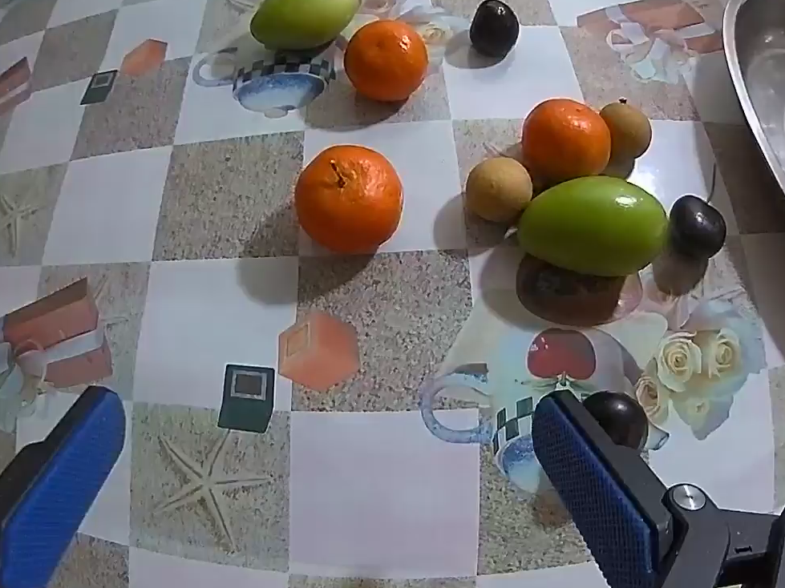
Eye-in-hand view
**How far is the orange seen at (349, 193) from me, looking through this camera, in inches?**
6.7 in

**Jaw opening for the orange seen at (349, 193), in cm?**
3.9 cm

